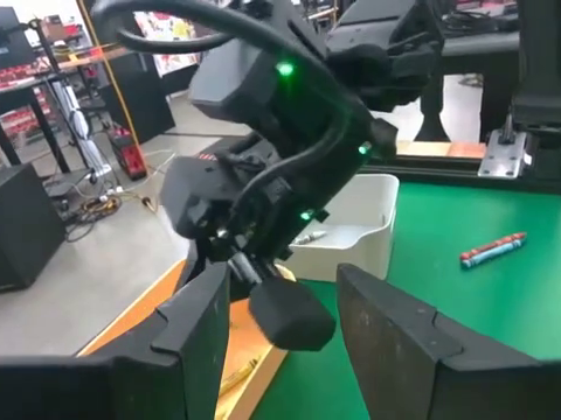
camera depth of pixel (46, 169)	3.359 m
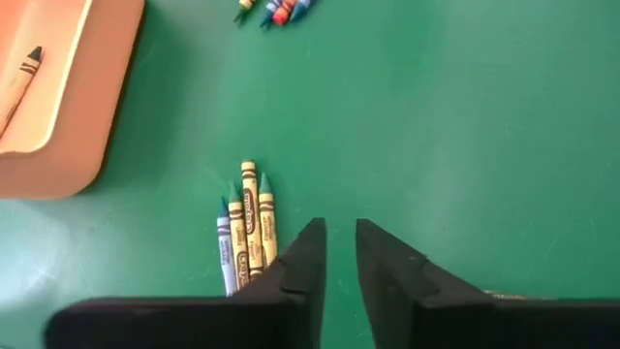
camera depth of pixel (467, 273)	0.171 m
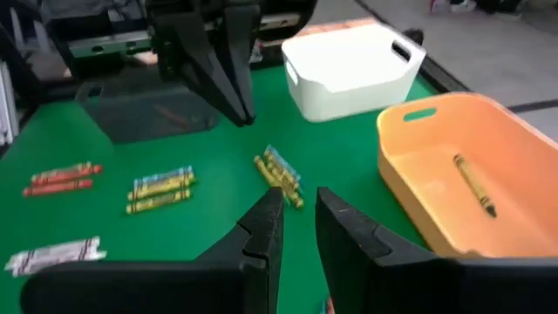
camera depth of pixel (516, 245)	0.280 m
